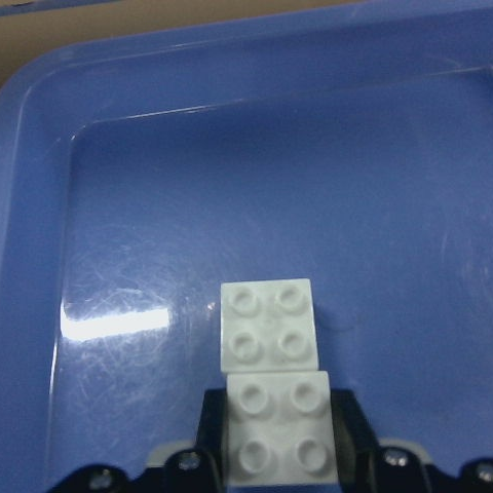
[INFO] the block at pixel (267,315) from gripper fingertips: 34 millimetres.
